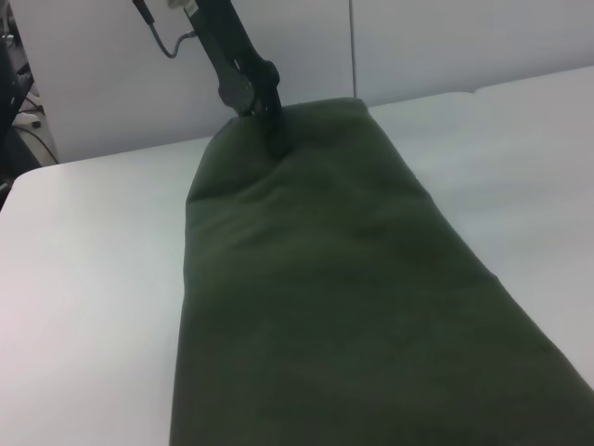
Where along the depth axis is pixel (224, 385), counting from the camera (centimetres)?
Pixel (224, 385) sits about 31.4 cm away.
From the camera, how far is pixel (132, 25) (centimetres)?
It's roughly 68.0 cm from the lens.
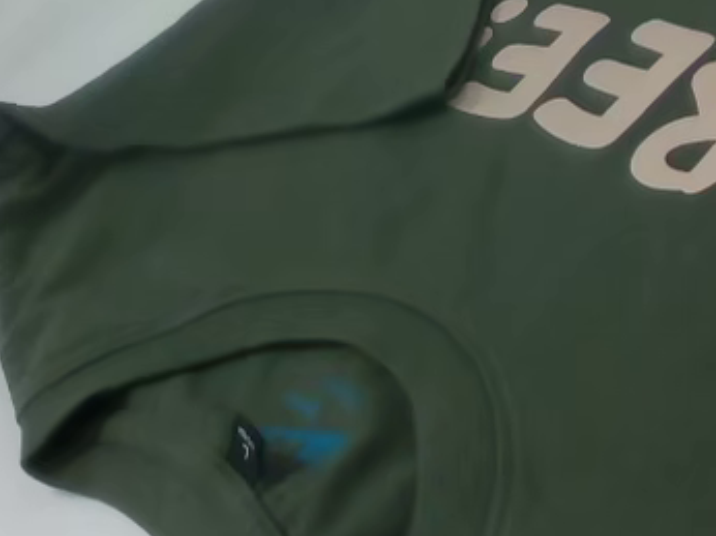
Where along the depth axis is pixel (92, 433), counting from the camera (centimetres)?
Pixel (92, 433) sits about 38.2 cm away.
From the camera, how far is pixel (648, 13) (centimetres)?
It's roughly 40.2 cm from the lens.
